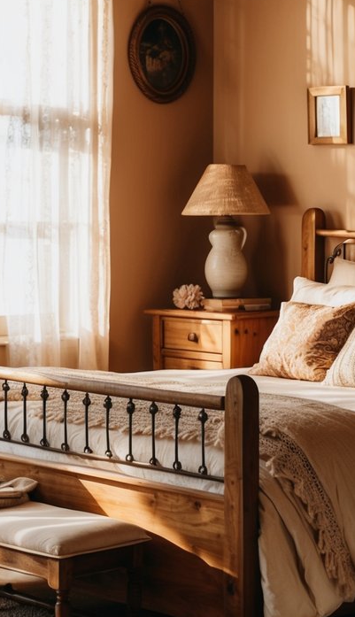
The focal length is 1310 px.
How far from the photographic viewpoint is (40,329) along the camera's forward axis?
18.9 feet

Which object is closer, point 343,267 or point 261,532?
point 261,532

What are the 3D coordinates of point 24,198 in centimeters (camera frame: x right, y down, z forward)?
(-66, -48, 570)

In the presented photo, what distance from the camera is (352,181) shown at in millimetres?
5917

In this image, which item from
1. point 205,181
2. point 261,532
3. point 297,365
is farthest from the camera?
point 205,181

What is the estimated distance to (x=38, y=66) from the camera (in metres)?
5.74

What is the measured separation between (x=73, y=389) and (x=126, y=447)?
0.24m

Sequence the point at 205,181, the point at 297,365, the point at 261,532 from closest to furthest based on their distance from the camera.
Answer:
the point at 261,532 < the point at 297,365 < the point at 205,181

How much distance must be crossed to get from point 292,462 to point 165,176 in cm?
300

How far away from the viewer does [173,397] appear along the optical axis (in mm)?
3708

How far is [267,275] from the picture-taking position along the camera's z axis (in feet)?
20.9

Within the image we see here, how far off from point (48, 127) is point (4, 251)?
0.60 meters

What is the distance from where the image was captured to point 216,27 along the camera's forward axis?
21.6 ft

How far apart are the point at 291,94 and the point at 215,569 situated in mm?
3133

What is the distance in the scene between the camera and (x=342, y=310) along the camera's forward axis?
16.7ft

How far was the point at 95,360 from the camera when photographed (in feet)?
19.7

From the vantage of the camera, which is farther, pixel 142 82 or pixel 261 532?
pixel 142 82

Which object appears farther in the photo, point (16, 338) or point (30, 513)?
point (16, 338)

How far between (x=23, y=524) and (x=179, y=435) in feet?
1.66

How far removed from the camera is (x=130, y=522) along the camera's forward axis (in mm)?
3882

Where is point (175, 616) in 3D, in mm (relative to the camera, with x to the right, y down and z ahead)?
(-4, 879, 3782)

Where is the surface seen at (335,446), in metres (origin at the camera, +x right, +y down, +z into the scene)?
(0.45, 0.39, 3.72)

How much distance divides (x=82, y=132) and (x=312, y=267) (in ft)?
3.96
